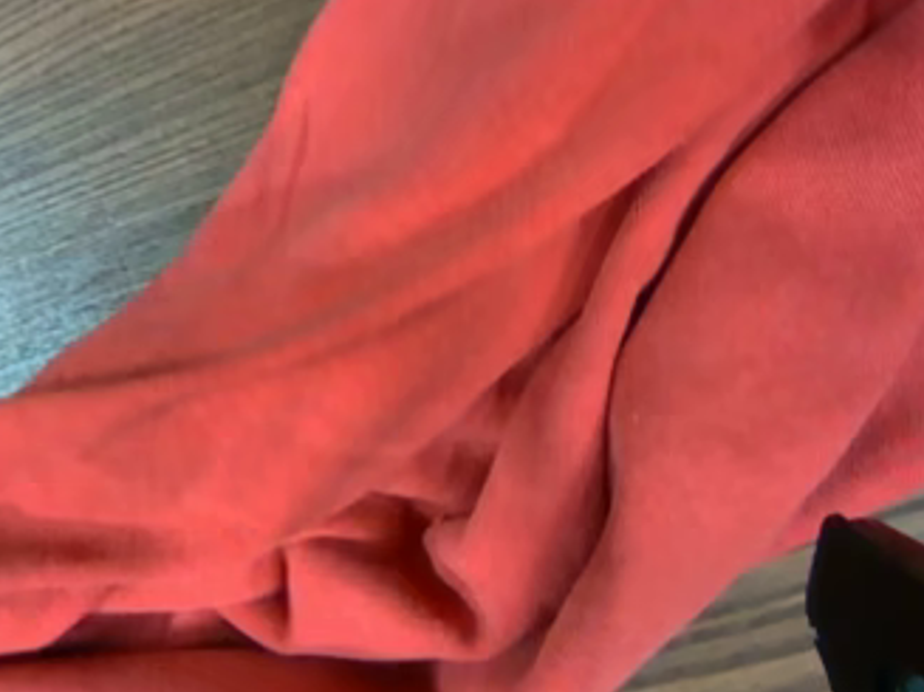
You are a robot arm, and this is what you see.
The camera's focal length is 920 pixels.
How far is the fingertip position from the red cloth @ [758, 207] (meters)? No need to be exact. Reply in plain English. -> Straight-line range from the fingertips to the red cloth: 0.10 metres.
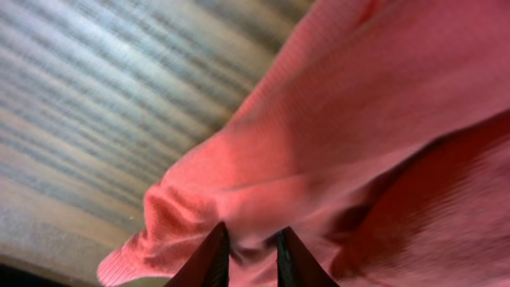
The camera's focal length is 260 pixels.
How far is the fingertip position from the red cloth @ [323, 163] (meters)? No need to be exact. Reply in plain English. -> Straight-line range from the fingertips to the red cloth: 0.04 metres.
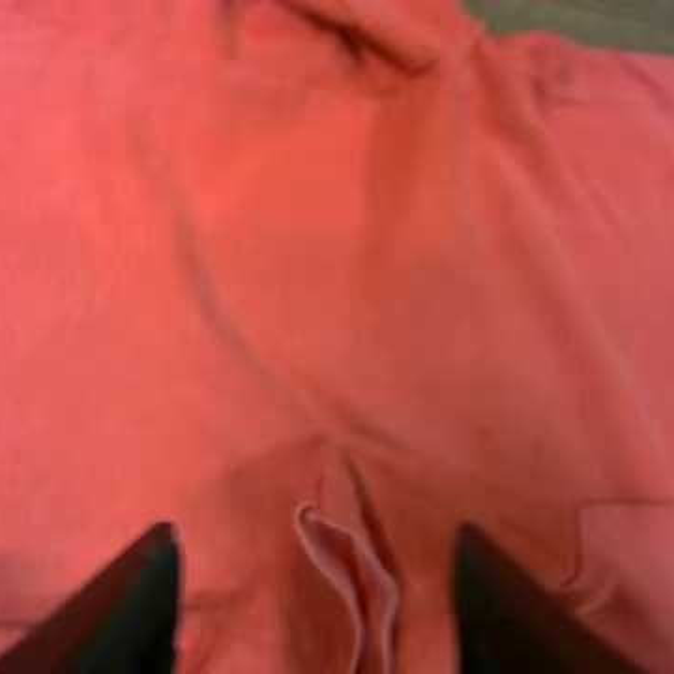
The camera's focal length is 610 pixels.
How far is the fingertip position from the red garment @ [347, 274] (meters)? No need to be exact. Reply in plain English. -> Straight-line range from the fingertips to the red garment: 0.11 metres.
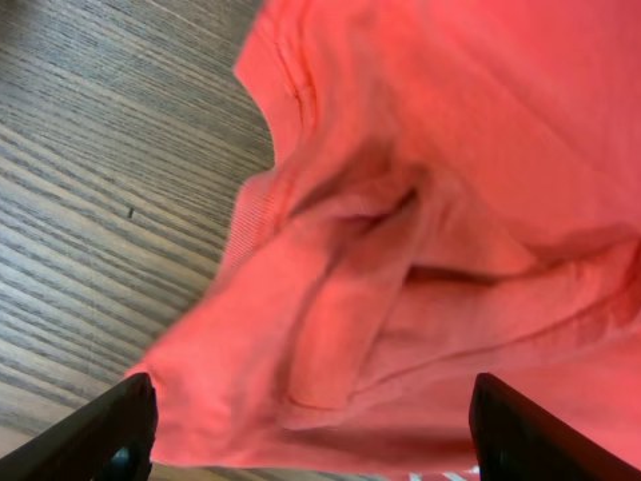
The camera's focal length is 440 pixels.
How far is the fingertip position from the red garment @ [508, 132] (meters)? No need to be exact. Reply in plain English. -> Straight-line range from the fingertips to the red garment: 0.14 metres.
